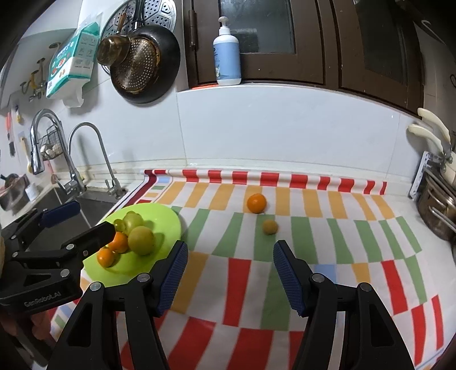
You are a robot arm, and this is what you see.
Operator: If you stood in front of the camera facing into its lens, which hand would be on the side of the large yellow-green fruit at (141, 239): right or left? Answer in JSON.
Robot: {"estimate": "right"}
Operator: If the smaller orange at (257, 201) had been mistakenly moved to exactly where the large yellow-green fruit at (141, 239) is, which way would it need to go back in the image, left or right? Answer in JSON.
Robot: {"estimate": "right"}
